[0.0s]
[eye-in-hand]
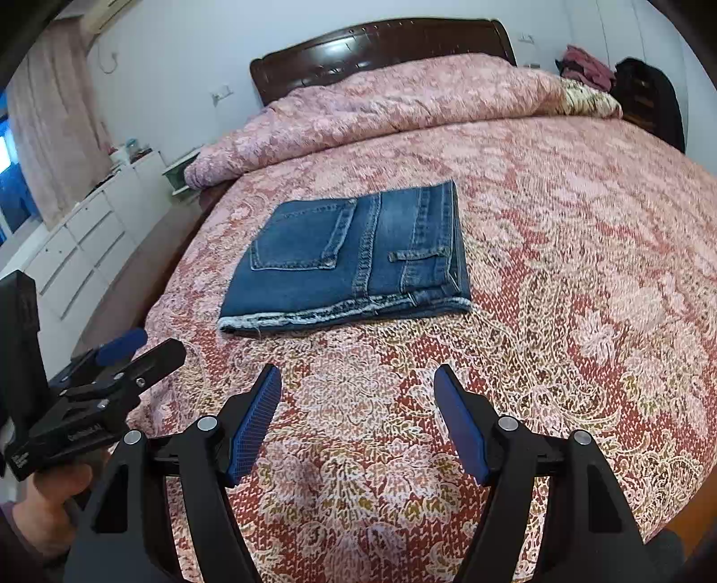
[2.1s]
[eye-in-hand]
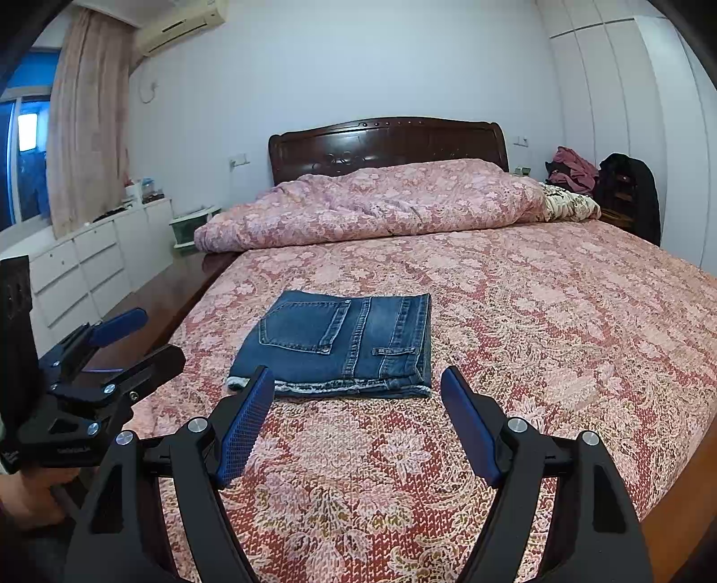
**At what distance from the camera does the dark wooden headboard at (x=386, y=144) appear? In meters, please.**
1.781 m.

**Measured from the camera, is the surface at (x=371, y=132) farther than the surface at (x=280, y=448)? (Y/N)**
Y.

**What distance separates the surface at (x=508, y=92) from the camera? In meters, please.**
1.654 m.

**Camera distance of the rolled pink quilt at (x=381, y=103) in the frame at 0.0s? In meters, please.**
0.704 m.

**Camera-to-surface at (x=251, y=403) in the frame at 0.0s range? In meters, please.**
0.087 m.

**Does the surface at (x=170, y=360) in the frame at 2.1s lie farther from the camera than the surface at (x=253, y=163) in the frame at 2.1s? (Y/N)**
N.

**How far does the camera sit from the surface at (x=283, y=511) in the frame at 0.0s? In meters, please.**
0.144 m.

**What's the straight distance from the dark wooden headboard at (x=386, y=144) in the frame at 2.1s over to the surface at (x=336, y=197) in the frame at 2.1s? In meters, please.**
0.968 m.

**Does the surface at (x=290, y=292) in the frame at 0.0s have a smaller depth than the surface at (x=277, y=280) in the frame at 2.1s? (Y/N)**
Y.

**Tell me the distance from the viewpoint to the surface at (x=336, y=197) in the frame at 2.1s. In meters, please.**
1.162 m.

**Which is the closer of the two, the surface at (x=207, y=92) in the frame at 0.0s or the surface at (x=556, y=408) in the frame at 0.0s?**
The surface at (x=556, y=408) in the frame at 0.0s.

